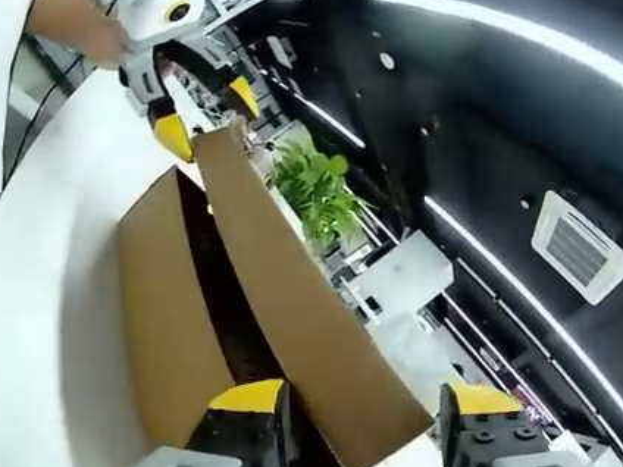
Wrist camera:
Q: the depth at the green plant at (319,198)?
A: 85.8 cm.
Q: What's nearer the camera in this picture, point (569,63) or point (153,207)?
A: Point (153,207).
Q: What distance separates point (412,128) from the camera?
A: 374.5 cm.
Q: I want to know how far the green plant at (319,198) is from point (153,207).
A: 62.6 cm.
